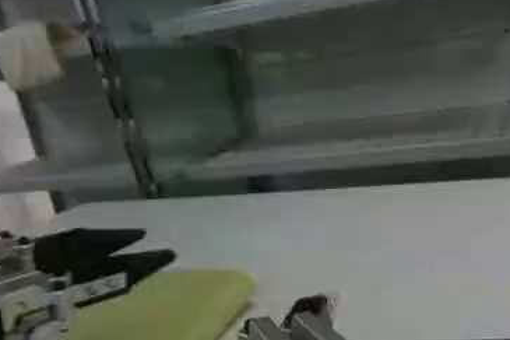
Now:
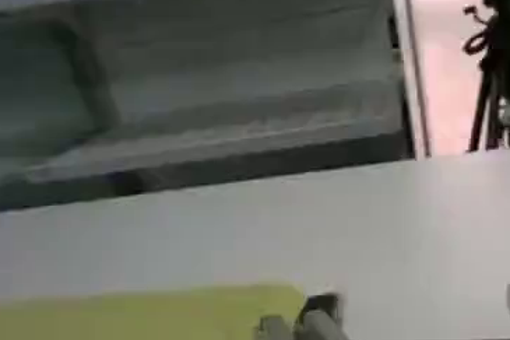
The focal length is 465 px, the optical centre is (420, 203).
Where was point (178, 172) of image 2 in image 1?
[304, 181]
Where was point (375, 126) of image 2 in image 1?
[496, 146]
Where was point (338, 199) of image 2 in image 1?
[487, 206]
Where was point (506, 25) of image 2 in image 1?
out of view
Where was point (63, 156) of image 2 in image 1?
[216, 158]
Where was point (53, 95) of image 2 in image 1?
[214, 106]
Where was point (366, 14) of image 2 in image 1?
[493, 40]
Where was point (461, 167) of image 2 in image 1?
out of view
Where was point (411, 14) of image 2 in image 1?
out of view
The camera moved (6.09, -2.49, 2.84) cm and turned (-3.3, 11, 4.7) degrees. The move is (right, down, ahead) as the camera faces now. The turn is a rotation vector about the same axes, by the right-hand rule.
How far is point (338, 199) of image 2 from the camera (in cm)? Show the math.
Match in image 1: (487, 206)
Lens distortion: small
Corrected for the turn = (487, 206) rotated by (3.3, -11, -4.7) degrees = (396, 177)
Parallax in x = 396 - 338 = 58 px
Pixels from centre = 396 - 420 = -24 px
Depth = (focal length * move right - pixels from centre * move ahead) / parallax = (465 * 6.09 - (-24) * 2.84) / 58 = (2831.85 - (-68.16)) / 58 = 2900.01 / 58 = 50.0 cm
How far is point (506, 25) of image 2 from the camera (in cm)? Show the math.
Match in image 1: out of view, so can't triangulate
Depth ≈ 105.3 cm
